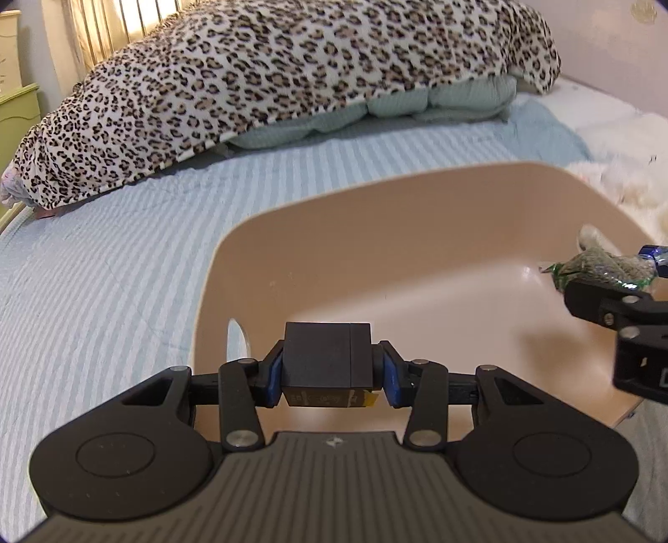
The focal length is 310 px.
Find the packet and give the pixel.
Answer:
(601, 267)

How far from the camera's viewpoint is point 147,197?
520 mm

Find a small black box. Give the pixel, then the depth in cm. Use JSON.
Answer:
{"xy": [327, 355], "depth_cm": 12.4}

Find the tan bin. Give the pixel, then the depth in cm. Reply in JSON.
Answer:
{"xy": [418, 217], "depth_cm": 24.2}

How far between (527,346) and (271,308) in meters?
0.221

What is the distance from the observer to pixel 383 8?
16.86 inches

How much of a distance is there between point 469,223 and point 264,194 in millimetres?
321

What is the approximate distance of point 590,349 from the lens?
0.669ft

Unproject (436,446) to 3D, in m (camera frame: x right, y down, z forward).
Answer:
(0.021, 0.037, 0.056)

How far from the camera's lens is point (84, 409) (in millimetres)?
215

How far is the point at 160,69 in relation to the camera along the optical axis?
450 millimetres

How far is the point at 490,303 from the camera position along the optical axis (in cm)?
26.3

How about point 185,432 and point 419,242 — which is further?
point 419,242

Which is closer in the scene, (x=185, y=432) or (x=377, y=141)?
(x=185, y=432)

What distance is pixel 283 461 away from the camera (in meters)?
0.053

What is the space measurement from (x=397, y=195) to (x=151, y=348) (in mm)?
271

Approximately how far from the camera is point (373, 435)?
0.061 m

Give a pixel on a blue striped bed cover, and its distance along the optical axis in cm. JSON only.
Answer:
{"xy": [105, 259], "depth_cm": 38.8}

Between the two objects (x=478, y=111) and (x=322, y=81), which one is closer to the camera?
(x=322, y=81)

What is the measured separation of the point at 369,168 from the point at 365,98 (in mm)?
177

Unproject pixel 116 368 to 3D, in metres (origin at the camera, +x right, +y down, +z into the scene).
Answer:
(-0.224, 0.099, 0.251)
